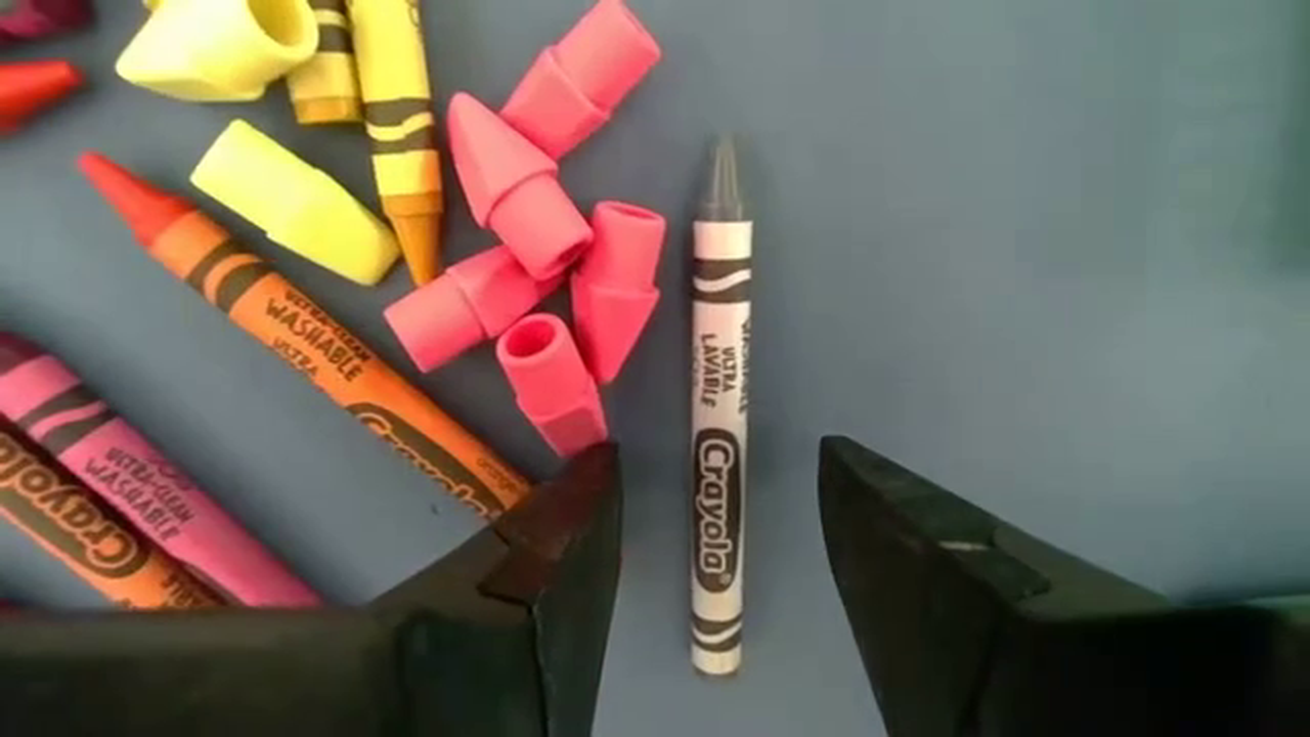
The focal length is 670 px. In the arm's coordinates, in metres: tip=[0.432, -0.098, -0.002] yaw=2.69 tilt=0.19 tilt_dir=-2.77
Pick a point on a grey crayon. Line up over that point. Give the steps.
Grey crayon: pixel (715, 443)
Going straight down, the gripper lands at: (715, 479)
Gap right in the picture ≈ -0.002 m
Gap up in the picture ≈ 0.008 m
Picture right, in the arm's axes = (cos(yaw), sin(yaw)) = (cos(2.69), sin(2.69)) = (-0.900, 0.436)
Picture up, in the arm's axes = (-sin(yaw), cos(yaw)) = (-0.436, -0.900)
Move = gap right × picture right + gap up × picture up = -0.002 × (-0.900, 0.436) + 0.008 × (-0.436, -0.900) = (-0.002, -0.008) m
Target = tip + move = (0.432, -0.098) + (-0.002, -0.008) = (0.430, -0.106) m
Length of the move = √((-0.002)² + (-0.008)²) = 0.008 m
Lined up before moving (within 0.02 m)? 0.008 < 0.02, so yes
